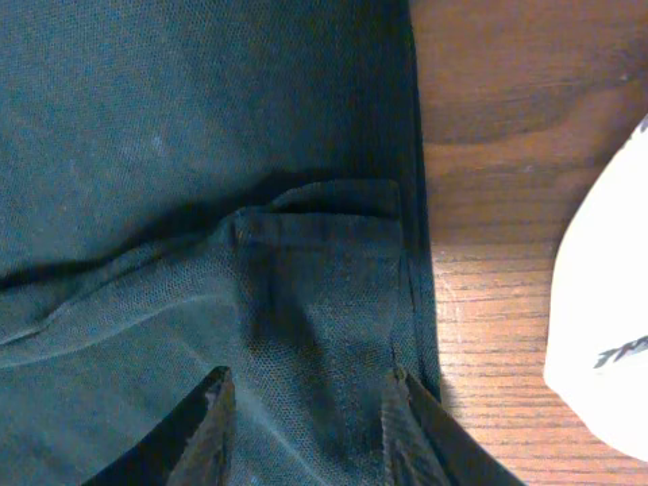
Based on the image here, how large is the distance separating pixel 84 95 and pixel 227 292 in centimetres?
7.3

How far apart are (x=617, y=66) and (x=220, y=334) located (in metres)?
0.132

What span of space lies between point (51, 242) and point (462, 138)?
133 mm

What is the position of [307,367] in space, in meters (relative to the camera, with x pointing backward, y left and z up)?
(-0.134, 0.005, -0.038)

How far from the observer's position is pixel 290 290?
130mm

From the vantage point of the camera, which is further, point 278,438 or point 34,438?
point 34,438

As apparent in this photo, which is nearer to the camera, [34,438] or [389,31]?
[389,31]

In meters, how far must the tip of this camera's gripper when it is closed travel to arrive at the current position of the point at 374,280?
0.044

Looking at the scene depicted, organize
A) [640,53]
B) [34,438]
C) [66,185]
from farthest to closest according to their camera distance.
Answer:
[34,438], [66,185], [640,53]

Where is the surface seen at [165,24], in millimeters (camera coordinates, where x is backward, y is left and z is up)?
(-121, 45, 61)

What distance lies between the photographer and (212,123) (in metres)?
0.125

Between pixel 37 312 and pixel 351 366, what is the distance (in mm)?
108

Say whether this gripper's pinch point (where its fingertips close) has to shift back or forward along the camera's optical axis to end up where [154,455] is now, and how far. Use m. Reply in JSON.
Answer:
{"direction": "back", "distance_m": 0.035}

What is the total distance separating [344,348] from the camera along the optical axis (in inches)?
5.24

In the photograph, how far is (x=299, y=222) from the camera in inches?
4.96

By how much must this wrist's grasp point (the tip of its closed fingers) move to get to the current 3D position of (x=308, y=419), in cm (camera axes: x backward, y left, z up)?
(-4.2, 0.1, -2.1)

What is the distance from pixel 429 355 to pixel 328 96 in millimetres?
82

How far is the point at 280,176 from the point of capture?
12.6cm

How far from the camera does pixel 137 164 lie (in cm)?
13.0

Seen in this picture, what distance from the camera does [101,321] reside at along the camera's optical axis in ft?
0.468

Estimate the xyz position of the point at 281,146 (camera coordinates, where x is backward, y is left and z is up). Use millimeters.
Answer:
(-124, 12, 27)

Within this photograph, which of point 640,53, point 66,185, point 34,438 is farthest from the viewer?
point 34,438

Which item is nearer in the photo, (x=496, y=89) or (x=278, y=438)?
(x=496, y=89)

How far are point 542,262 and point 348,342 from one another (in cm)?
6.0

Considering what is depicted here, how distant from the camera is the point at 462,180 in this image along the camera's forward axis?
0.122 metres

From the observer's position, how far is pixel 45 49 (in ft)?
0.415

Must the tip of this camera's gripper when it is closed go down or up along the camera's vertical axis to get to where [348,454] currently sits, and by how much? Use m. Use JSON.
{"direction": "down", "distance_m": 0.033}
